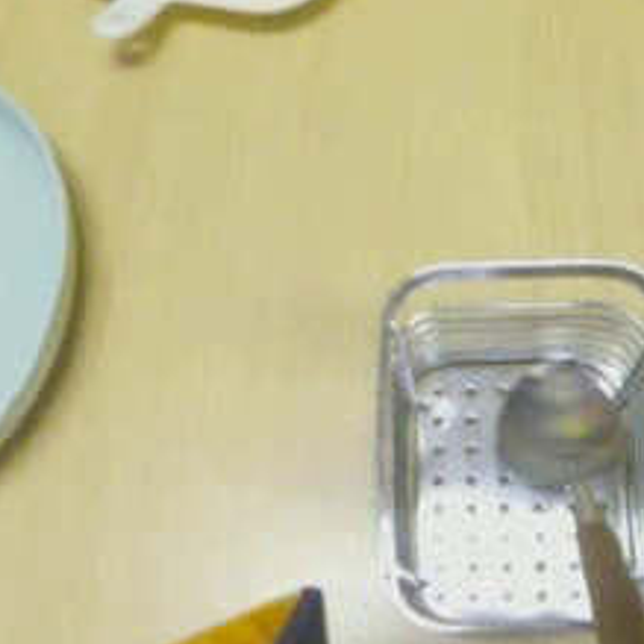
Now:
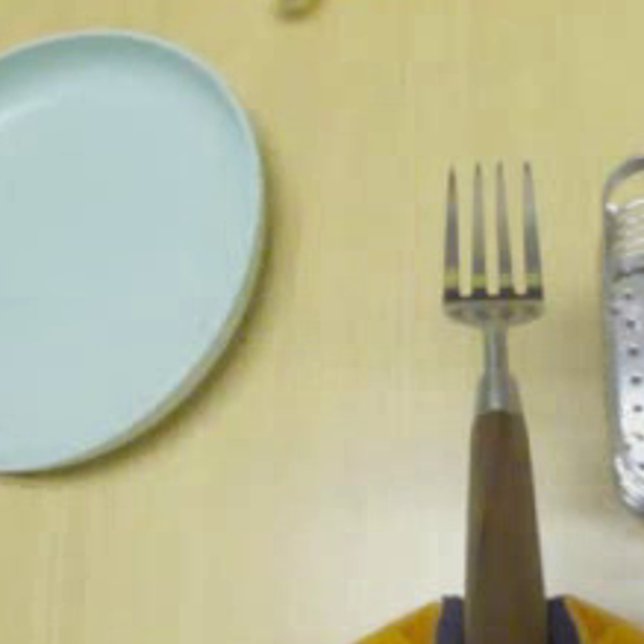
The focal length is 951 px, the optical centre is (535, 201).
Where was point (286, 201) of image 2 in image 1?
[99, 260]
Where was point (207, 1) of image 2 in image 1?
[44, 39]
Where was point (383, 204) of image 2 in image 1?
[193, 270]
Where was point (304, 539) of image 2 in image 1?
[97, 614]
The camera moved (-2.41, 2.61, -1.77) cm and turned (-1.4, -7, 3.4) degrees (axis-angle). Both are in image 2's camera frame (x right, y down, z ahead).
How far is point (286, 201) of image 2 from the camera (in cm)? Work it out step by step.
Match in image 1: (99, 260)
Lens distortion: too large to triangulate
Depth ≈ 37.2 cm
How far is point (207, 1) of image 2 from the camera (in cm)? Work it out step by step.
Match in image 1: (44, 39)
Lens distortion: too large to triangulate
Depth ≈ 43.4 cm
